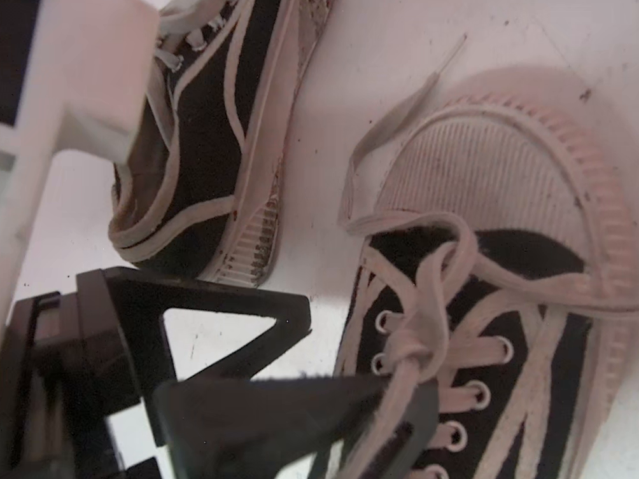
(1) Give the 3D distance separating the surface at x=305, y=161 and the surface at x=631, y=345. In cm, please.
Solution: 17.6 cm
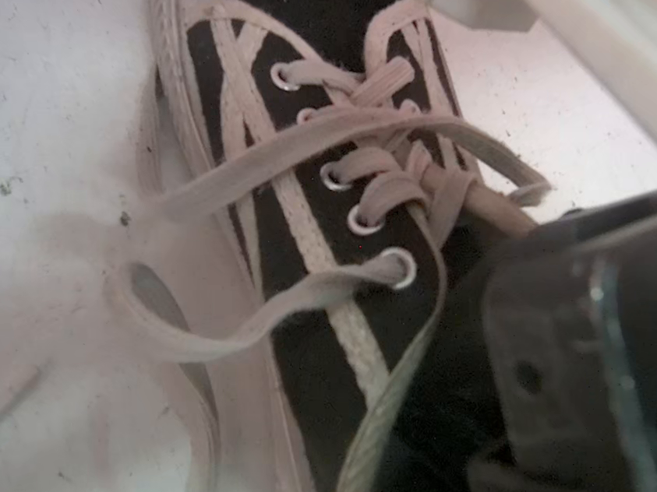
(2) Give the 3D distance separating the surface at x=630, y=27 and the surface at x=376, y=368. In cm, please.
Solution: 6.8 cm
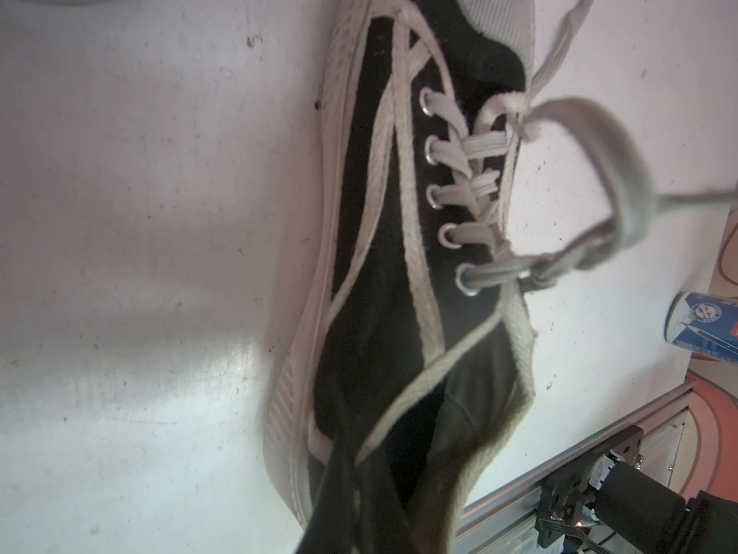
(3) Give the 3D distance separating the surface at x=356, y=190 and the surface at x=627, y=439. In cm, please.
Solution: 44.8 cm
